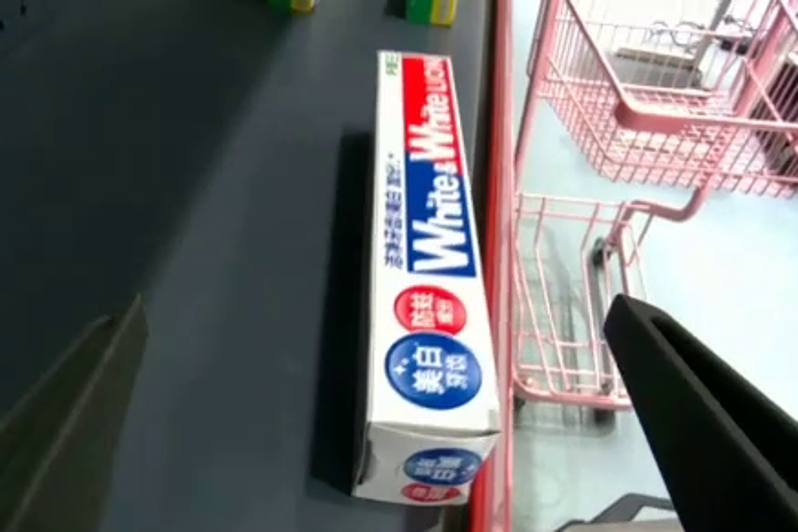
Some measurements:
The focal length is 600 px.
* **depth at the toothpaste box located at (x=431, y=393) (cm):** 16
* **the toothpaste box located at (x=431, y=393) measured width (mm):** 36
